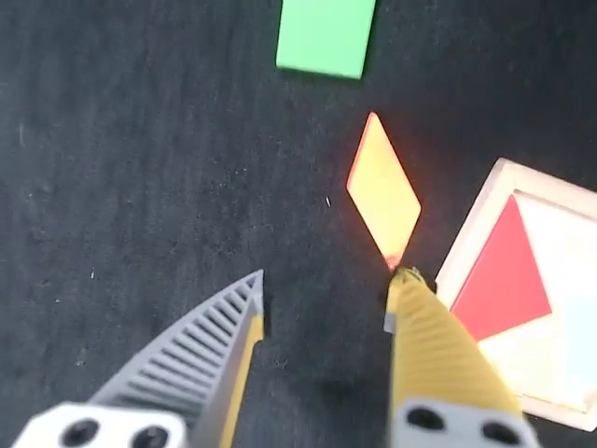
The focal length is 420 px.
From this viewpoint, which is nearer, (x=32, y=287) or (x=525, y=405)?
(x=32, y=287)

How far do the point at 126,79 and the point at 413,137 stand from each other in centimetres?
12.3

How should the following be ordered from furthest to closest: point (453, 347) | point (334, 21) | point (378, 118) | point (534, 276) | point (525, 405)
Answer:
point (525, 405) > point (534, 276) > point (378, 118) > point (334, 21) > point (453, 347)

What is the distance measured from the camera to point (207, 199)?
193 mm

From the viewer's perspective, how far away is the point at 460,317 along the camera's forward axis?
0.212m

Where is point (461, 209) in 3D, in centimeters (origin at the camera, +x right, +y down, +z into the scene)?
(7.9, -0.4, 19.5)

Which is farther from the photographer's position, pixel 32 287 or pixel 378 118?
pixel 32 287

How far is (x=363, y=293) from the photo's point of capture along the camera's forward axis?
0.210 meters

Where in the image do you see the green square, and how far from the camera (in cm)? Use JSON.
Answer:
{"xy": [326, 35], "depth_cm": 16.2}

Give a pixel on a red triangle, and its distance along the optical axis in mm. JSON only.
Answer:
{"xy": [504, 271], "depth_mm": 203}

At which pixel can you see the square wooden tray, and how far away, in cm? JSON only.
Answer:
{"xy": [471, 225], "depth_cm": 19.6}

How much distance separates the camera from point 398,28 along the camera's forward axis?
169mm

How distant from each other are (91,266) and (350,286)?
0.412 feet

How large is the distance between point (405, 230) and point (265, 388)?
0.375 ft

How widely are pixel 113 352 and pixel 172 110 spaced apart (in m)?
0.130

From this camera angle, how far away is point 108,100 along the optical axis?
179 mm

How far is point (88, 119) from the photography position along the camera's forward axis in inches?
7.15

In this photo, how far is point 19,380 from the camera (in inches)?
9.02

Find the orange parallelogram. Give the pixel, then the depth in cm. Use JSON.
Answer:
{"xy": [382, 191], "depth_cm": 18.7}

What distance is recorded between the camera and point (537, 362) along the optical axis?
0.220 m

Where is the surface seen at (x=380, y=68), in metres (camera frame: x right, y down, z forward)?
(0.037, -0.061, 0.174)
